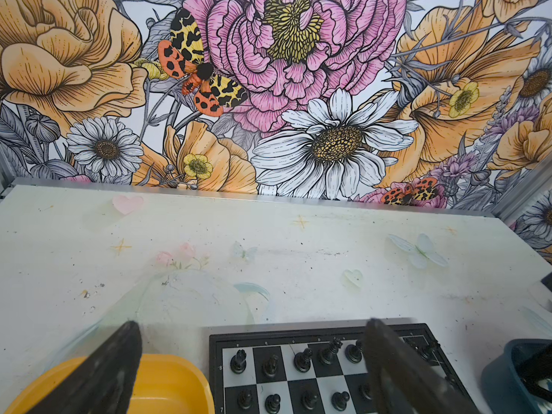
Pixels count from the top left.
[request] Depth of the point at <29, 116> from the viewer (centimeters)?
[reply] 38.3 centimeters
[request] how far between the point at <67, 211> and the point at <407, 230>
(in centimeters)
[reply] 67.6 centimeters
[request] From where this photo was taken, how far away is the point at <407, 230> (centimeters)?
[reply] 60.2 centimeters
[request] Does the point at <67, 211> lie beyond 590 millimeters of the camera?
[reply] no
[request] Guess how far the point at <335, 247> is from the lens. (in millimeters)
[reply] 504 millimeters
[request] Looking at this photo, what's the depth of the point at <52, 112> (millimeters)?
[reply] 387 millimeters
